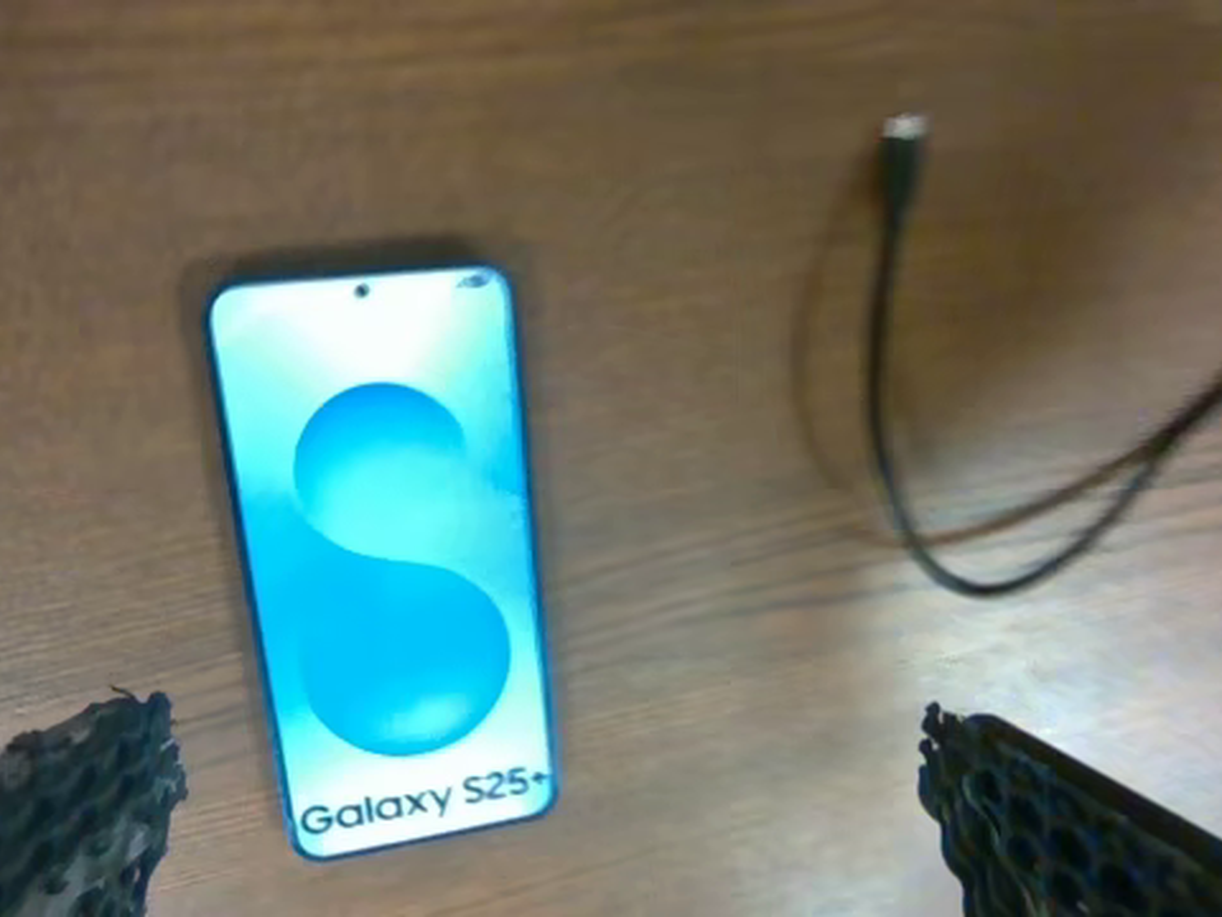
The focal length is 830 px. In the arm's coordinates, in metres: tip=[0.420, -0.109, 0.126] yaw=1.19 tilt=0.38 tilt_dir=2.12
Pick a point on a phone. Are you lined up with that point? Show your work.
Phone: at (372, 411)
Where the gripper would land: (455, 515)
Offset right in the picture ≈ -0.021 m
Offset up in the picture ≈ 0.028 m
Picture right, in the arm's axes = (cos(yaw), sin(yaw)) = (cos(1.19), sin(1.19)) = (0.372, 0.928)
Picture up, in the arm's axes = (-sin(yaw), cos(yaw)) = (-0.928, 0.372)
Move = offset right * picture right + offset up * picture up = -0.021 * (0.372, 0.928) + 0.028 * (-0.928, 0.372) = (-0.034, -0.009) m
New position = tip + move = (0.420, -0.109) + (-0.034, -0.009) = (0.386, -0.118) m
Distance to move = sqrt((-0.034)^2 + (-0.009)^2) = 0.035 m
Lined up (within 0.02 m)? 0.035 >= 0.02, so no
